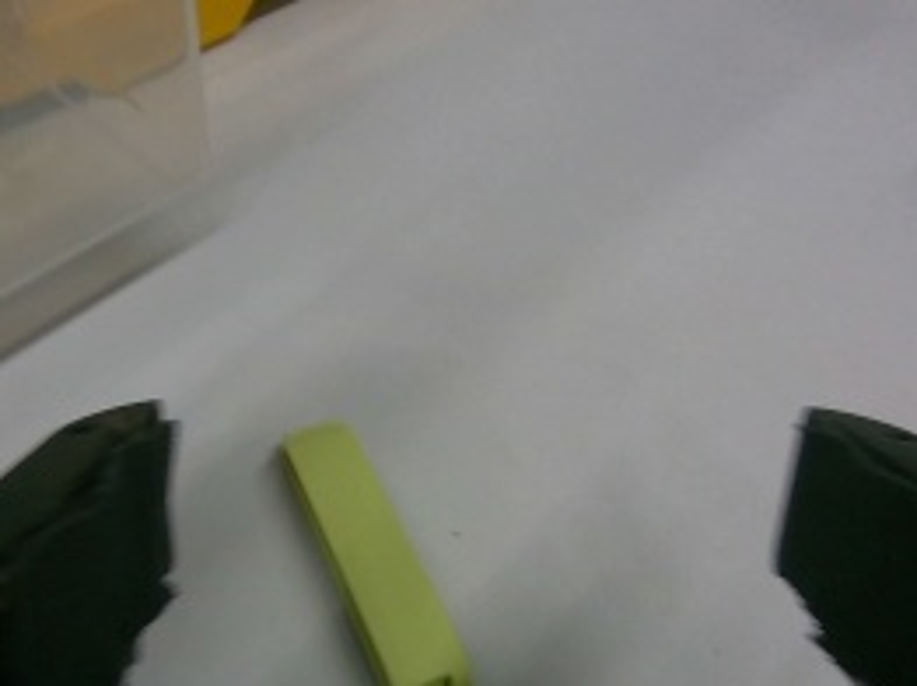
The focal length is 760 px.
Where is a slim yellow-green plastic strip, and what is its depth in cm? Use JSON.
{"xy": [386, 593], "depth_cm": 12.4}
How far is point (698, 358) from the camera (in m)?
0.174
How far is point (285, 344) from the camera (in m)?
0.163
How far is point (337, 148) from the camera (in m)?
0.199
